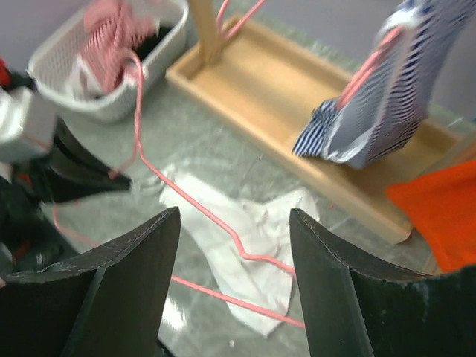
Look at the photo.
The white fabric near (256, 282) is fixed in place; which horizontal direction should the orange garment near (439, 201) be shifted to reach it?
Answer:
left
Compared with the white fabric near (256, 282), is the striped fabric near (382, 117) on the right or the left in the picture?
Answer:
right
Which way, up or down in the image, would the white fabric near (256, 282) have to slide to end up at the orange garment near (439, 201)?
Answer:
up
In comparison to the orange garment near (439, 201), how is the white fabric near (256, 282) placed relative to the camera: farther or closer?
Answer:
farther
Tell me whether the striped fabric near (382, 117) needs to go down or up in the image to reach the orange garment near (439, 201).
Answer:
down
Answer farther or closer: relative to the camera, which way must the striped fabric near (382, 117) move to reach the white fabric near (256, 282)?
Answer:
farther
